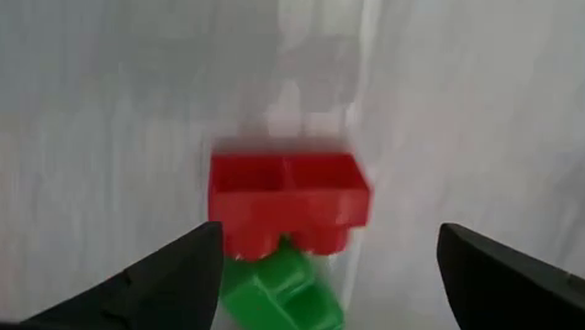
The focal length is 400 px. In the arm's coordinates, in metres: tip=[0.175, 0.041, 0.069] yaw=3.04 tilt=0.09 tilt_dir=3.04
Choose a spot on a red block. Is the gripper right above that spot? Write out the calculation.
Red block: pixel (298, 194)
Spot straight below the gripper: (307, 170)
Offset right in the picture: about -0.005 m
Offset up in the picture: about -0.006 m
Picture right, in the arm's axes = (cos(yaw), sin(yaw)) = (cos(3.04), sin(3.04)) = (-0.995, 0.101)
Picture up, in the arm's axes = (-sin(yaw), cos(yaw)) = (-0.101, -0.995)
Move = offset right * picture right + offset up * picture up = -0.005 * (-0.995, 0.101) + (-0.006) * (-0.101, -0.995) = (0.006, 0.005) m
New position = tip + move = (0.175, 0.041) + (0.006, 0.005) = (0.181, 0.046) m
Length of the move = sqrt(0.006^2 + 0.005^2) = 0.008 m
Lined up (within 0.02 m)? 0.008 < 0.02, so yes
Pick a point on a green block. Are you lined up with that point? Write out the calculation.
Green block: pixel (284, 307)
Spot straight below the gripper: (307, 170)
Offset right in the picture: about -0.010 m
Offset up in the picture: about -0.068 m
Picture right, in the arm's axes = (cos(yaw), sin(yaw)) = (cos(3.04), sin(3.04)) = (-0.995, 0.101)
Picture up, in the arm's axes = (-sin(yaw), cos(yaw)) = (-0.101, -0.995)
Move = offset right * picture right + offset up * picture up = -0.010 * (-0.995, 0.101) + (-0.068) * (-0.101, -0.995) = (0.017, 0.067) m
New position = tip + move = (0.175, 0.041) + (0.017, 0.067) = (0.192, 0.108) m
Length of the move = sqrt(0.017^2 + 0.067^2) = 0.069 m
Lined up (within 0.02 m)? 0.069 >= 0.02, so no
